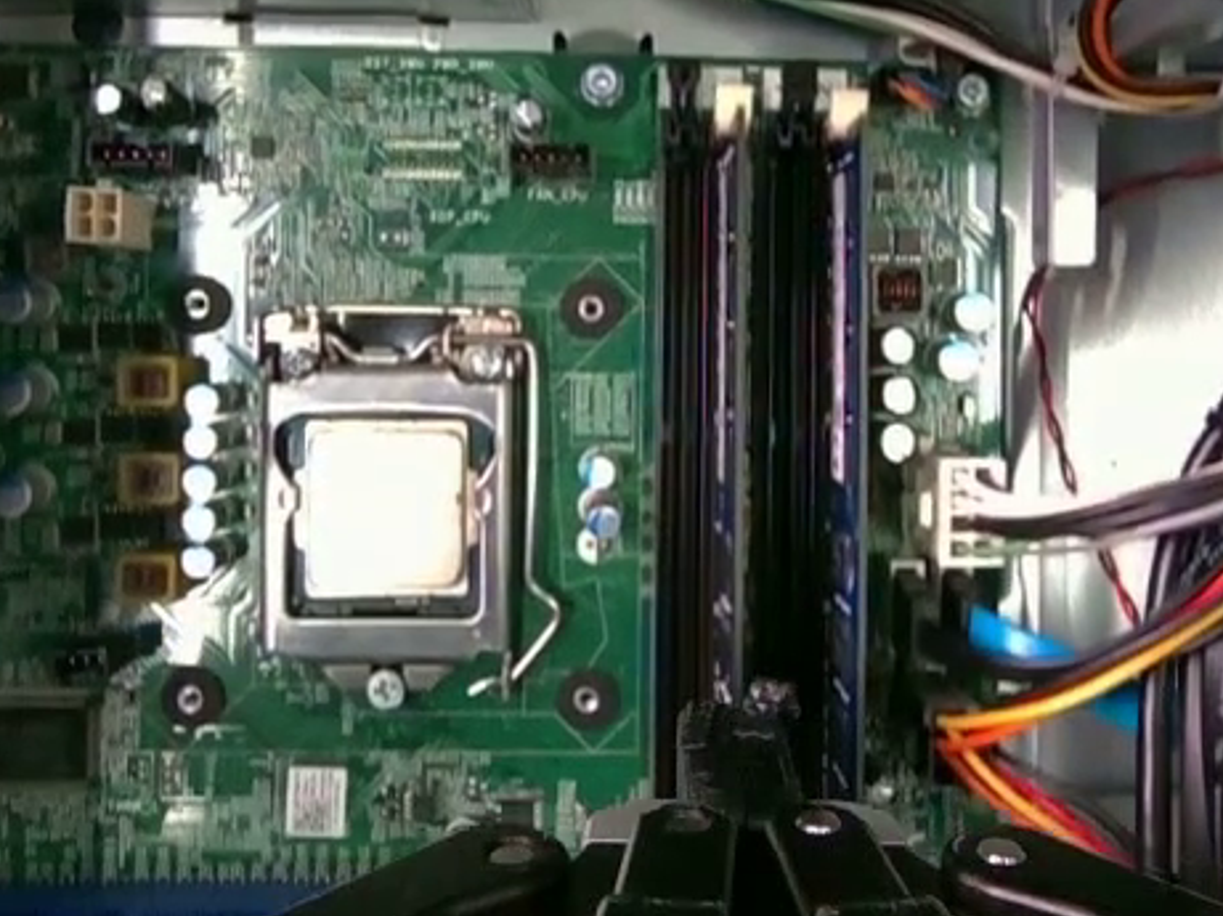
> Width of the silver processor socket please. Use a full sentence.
The breadth of the silver processor socket is about 5.0 centimeters.
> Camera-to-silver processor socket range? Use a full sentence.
The silver processor socket sits 19.6 centimeters from the camera.
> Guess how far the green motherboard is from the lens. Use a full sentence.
The estimated depth of the green motherboard from the camera is 20.3 centimeters.
